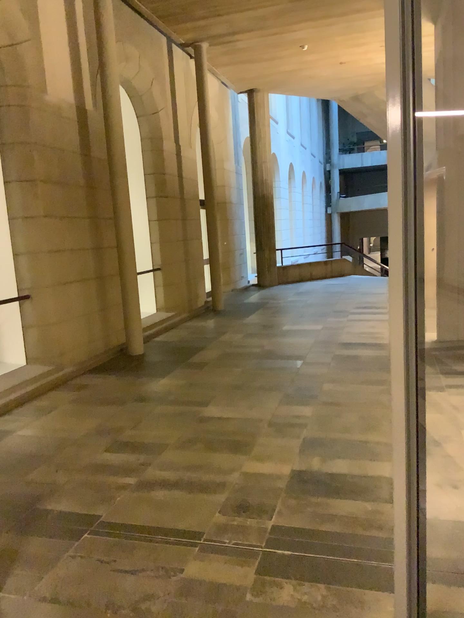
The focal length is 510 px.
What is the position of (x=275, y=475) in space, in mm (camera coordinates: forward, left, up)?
(3090, -267, -1042)

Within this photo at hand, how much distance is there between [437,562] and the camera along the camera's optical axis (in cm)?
227

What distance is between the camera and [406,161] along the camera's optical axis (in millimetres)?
1315

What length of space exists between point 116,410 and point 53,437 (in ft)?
2.04

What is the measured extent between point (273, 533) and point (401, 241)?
67.9 inches

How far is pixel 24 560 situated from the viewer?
241 centimetres

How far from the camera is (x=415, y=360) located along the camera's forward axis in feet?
4.98

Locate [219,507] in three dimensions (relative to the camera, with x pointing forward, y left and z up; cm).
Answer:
(277, 6, -110)

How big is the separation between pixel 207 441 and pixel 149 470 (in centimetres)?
53

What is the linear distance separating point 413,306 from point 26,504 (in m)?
2.49

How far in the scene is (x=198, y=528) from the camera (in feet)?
8.48

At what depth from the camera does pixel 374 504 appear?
8.90ft

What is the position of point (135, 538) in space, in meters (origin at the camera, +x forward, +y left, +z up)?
(2.54, 0.47, -1.17)

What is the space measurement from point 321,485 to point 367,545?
0.57m

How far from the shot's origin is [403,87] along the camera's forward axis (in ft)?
4.21

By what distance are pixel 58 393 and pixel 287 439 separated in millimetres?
2414

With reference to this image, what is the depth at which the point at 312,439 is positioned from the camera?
3572mm

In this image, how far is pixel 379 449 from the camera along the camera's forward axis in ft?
10.9
